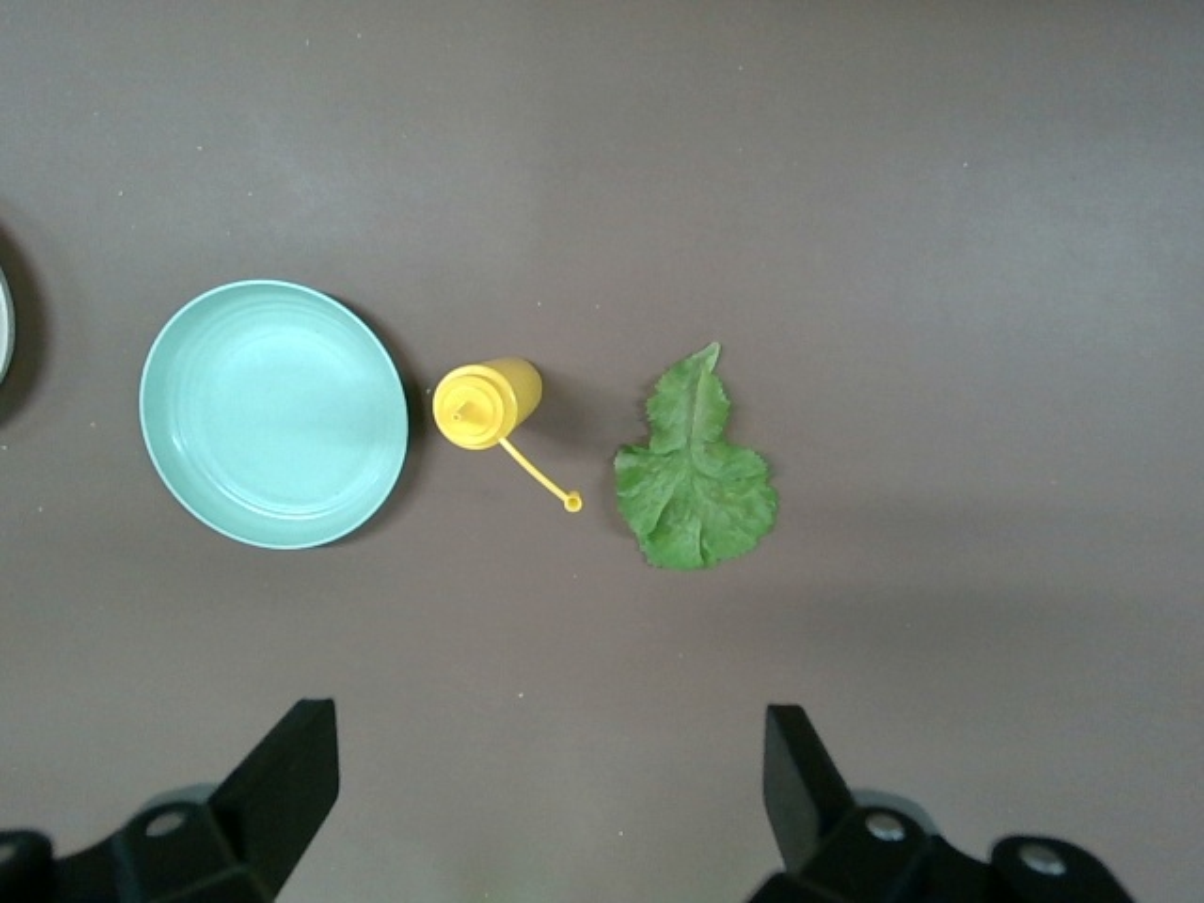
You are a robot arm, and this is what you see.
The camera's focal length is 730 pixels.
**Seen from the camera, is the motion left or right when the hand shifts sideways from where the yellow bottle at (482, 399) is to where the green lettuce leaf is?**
right

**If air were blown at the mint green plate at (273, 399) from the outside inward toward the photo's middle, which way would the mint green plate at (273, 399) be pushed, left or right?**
right

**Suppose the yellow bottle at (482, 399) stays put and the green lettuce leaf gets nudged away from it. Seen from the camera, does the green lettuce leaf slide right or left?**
right

